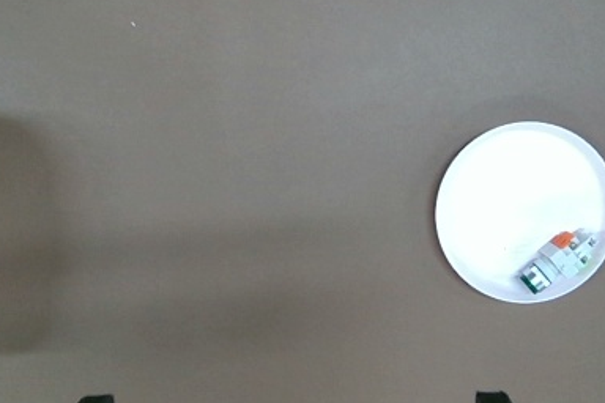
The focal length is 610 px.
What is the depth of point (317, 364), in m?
0.65
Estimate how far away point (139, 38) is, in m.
0.63
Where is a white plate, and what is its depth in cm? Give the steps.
Position in the image: (527, 181)
Edges: (527, 123), (527, 303)
Size in the image = 303 - 123 = 180 px
Physical size ~ 18.3 cm
Depth = focal length * physical size / size in the image = 610 * 18.3 / 180 = 62.0 cm
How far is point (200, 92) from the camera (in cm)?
62.9
